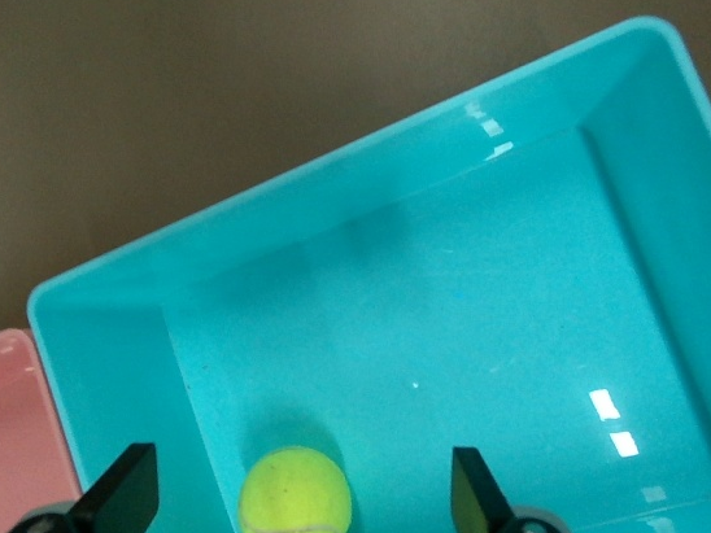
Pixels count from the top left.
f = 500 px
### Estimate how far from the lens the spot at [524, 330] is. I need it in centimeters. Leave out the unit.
29.8

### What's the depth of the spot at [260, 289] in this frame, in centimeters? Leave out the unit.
33.0

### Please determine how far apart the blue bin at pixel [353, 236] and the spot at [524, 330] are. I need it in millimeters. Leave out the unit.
118

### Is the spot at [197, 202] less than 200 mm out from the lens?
No.

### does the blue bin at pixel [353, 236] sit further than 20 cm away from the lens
Yes.

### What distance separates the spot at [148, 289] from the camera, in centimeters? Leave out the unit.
31.4

